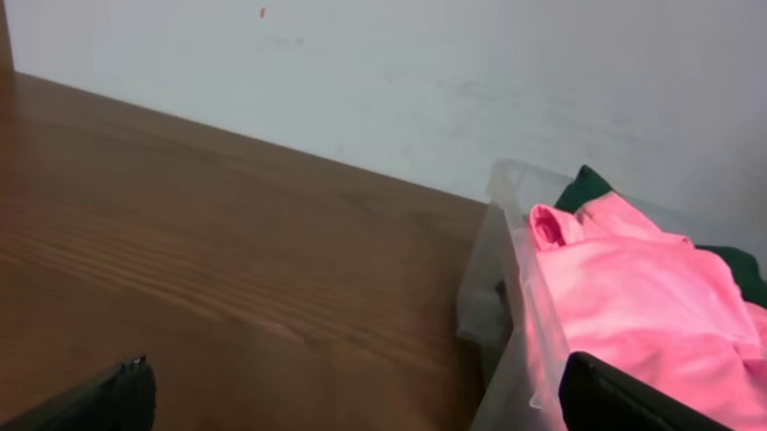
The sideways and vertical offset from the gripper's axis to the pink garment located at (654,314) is 6.0 inches right and 2.4 inches down.
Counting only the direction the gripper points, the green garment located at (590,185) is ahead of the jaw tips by 9.6 inches.
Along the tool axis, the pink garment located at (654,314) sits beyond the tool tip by 3.9 inches.
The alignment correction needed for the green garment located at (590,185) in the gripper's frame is 7.5 inches right and 1.8 inches down.
